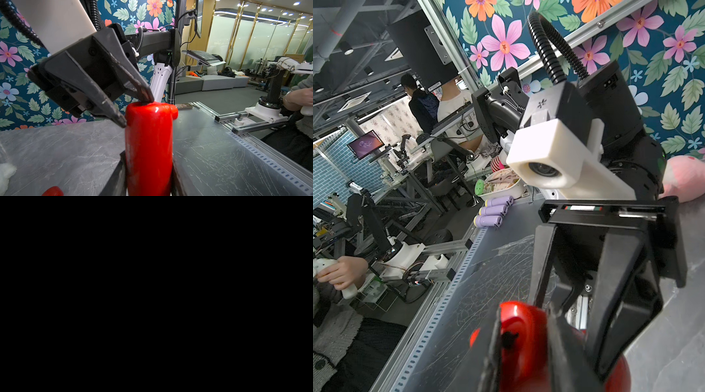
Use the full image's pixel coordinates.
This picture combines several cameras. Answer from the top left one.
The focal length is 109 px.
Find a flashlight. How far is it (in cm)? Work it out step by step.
Pixel: (149, 144)
Endpoints: (125, 148), (172, 149)
Apparent size = √((172 − 125)² + (149 − 148)²) = 47 px
Physical size ≈ 3.1 cm
Depth = focal length × physical size ÷ apparent size = 109 × 3.1 ÷ 47 = 7.2 cm
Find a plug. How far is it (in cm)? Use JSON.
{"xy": [174, 110], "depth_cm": 7.9}
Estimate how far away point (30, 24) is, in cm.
10.5
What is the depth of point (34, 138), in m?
0.525
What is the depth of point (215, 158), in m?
0.457
